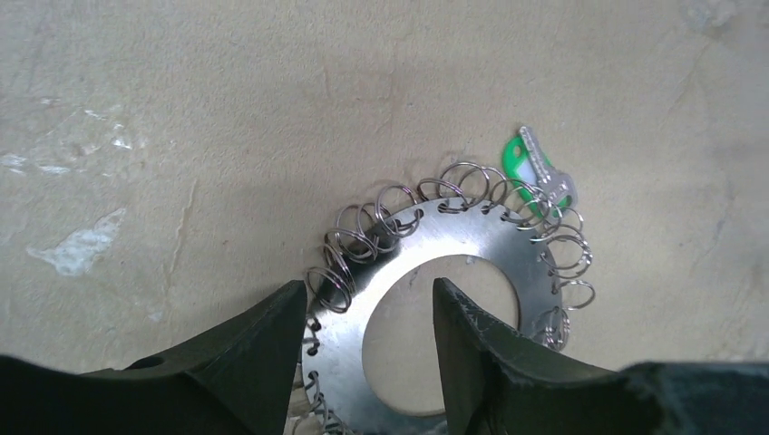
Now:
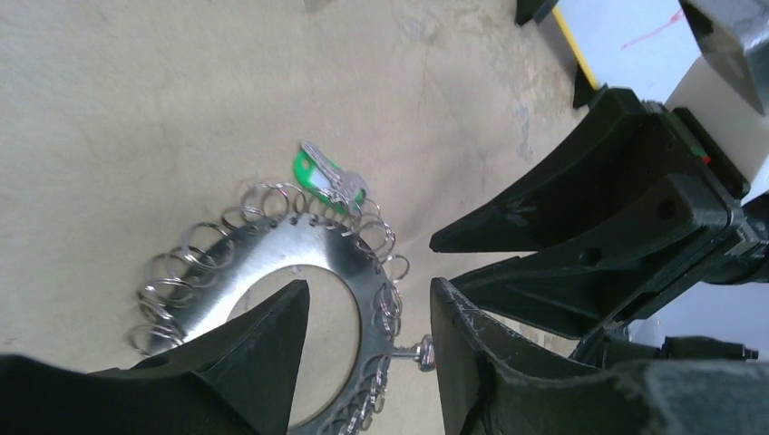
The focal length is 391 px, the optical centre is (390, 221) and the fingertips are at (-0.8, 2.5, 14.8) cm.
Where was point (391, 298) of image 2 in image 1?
[558, 325]
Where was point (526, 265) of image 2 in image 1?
out of view
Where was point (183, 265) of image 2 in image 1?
[369, 222]
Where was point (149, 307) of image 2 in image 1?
[330, 252]
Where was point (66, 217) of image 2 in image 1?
[290, 147]
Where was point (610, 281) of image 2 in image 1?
out of view
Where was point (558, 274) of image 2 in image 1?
out of view
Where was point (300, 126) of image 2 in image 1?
[524, 108]
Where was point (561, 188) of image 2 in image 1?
out of view
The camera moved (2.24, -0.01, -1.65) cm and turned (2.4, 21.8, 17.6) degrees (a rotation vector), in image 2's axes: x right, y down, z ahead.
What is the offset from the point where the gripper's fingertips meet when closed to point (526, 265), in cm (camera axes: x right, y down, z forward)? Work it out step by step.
Match in image 1: out of view, so can't triangulate
Depth ≈ 17.8 cm
Right of the camera = (x - centre x) × depth / focal length = (526 - 390) × 17.8 / 391 = 6.2 cm
Down from the camera = (y - centre y) × depth / focal length = (265 - 221) × 17.8 / 391 = 2.0 cm
From the fingertips = (right, down, depth) - fingertips = (6.2, 2.0, 17.8) - (-0.8, 2.5, 14.8) = (7.0, -0.5, 3.0) cm
Between the fingers? no
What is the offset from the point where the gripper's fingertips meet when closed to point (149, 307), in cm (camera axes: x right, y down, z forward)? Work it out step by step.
Match in image 1: (330, 252)
Lens distortion: small, but the point shifts too little to triangulate reliably
Depth ≈ 15.9 cm
Right of the camera = (x - centre x) × depth / focal length = (149 - 390) × 15.9 / 391 = -9.8 cm
Down from the camera = (y - centre y) × depth / focal length = (307 - 221) × 15.9 / 391 = 3.5 cm
From the fingertips = (right, down, depth) - fingertips = (-9.8, 3.5, 15.9) - (-0.8, 2.5, 14.8) = (-9.0, 1.0, 1.1) cm
Between the fingers? no
